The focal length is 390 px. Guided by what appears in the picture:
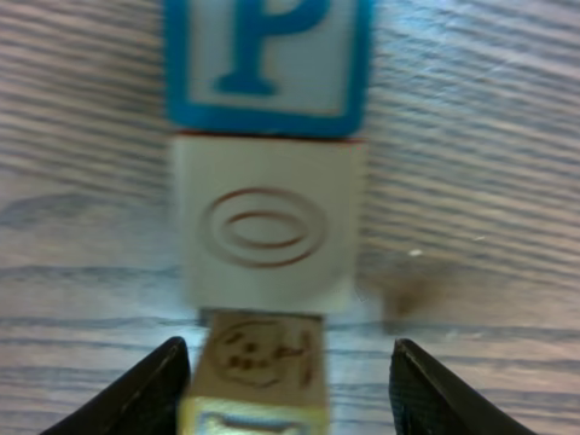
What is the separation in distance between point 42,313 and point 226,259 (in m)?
0.07

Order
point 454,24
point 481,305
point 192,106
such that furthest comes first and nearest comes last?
point 481,305
point 454,24
point 192,106

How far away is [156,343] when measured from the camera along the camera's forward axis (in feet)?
0.36

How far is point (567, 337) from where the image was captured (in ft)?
0.34

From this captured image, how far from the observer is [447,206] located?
9.3 centimetres

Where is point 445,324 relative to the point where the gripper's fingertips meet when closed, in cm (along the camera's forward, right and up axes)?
(1.0, 4.2, 0.6)

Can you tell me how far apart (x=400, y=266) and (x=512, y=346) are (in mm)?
40

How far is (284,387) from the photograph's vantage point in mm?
74

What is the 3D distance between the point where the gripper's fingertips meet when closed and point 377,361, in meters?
0.03

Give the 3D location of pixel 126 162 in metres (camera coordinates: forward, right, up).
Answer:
(0.092, -0.039, 0.013)

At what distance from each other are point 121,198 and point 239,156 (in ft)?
0.16

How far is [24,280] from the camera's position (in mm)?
105

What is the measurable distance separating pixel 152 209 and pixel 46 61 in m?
0.04

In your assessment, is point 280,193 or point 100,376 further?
point 100,376

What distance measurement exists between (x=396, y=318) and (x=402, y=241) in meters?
0.02

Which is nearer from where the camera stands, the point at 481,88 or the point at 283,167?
the point at 283,167

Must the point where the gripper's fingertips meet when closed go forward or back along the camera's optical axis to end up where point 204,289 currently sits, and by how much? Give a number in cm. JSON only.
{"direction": "back", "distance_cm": 2.6}

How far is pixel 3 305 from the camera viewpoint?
10.8 centimetres

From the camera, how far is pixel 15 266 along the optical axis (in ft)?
0.34

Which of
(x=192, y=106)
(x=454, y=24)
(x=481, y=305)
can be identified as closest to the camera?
(x=192, y=106)

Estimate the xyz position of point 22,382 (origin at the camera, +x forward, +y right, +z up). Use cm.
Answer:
(11.7, -8.1, -5.0)

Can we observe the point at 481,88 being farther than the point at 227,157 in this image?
Yes

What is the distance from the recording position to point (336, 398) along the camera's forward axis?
4.52 inches

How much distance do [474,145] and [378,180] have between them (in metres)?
0.02

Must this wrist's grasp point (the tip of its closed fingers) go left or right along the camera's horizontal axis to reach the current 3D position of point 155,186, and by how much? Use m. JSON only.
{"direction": "left", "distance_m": 0.032}

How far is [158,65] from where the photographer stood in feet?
0.28

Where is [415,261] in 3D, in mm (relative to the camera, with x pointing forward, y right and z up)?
(99, 31, -11)
